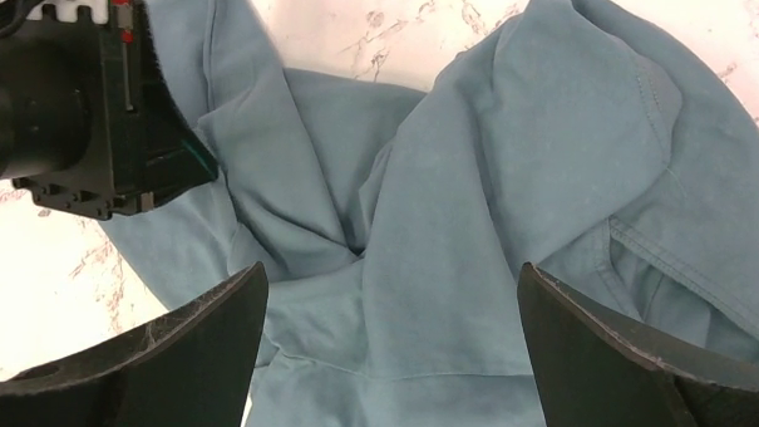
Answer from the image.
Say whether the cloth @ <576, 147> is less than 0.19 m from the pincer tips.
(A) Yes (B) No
(A)
